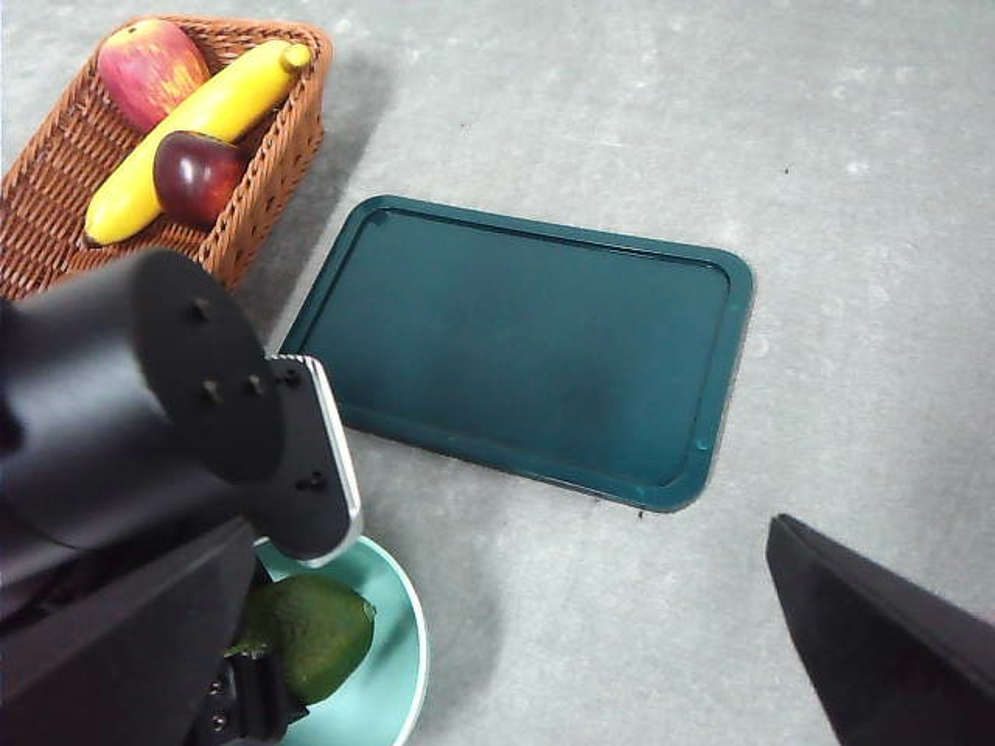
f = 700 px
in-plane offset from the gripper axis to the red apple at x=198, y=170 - left 194 mm, up 30 mm
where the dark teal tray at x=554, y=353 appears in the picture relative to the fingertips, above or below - above
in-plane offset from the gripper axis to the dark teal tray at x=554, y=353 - right 26 mm, down 67 mm
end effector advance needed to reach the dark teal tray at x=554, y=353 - 283 mm
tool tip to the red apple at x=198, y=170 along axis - 350 mm
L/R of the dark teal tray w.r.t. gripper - right
